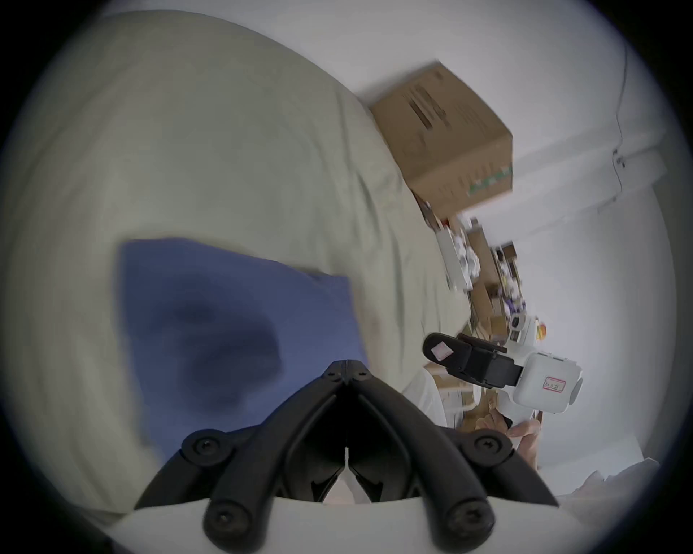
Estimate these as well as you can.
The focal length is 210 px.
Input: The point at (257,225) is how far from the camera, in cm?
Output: The camera sees the point at (257,225) at a depth of 21.1 cm.
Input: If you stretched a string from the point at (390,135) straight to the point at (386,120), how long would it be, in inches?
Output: Measured point to point, the point at (390,135) and the point at (386,120) are 4.2 in apart.
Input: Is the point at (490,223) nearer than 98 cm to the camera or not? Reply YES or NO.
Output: NO
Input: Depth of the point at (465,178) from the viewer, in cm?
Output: The range from the camera to the point at (465,178) is 73.4 cm.
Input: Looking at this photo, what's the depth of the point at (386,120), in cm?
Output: The point at (386,120) is at a depth of 80.8 cm.
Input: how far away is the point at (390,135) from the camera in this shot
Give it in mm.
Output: Looking through the camera, the point at (390,135) is about 799 mm away.
